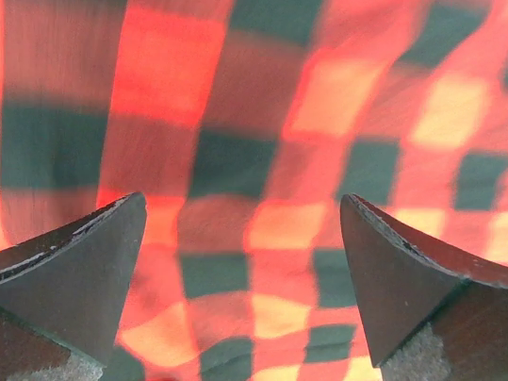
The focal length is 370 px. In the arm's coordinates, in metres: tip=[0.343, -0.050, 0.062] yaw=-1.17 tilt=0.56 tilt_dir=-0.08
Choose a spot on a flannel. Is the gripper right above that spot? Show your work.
Flannel: pixel (246, 76)
Going straight down, the gripper lands at: (222, 158)
Gap right in the image ≈ 0.012 m
Gap up in the image ≈ 0.041 m
Image right, in the arm's axes = (cos(yaw), sin(yaw)) = (cos(-1.17), sin(-1.17)) = (0.390, -0.921)
Image up, in the arm's axes = (-sin(yaw), cos(yaw)) = (0.921, 0.390)
Move = gap right × image right + gap up × image up = 0.012 × (0.390, -0.921) + 0.041 × (0.921, 0.390) = (0.042, 0.005) m
Target = tip + move = (0.343, -0.050) + (0.042, 0.005) = (0.385, -0.045) m
Distance to move = √(0.042² + 0.005²) = 0.042 m
Lined up (within 0.02 m)? 0.042 ≥ 0.02, so no
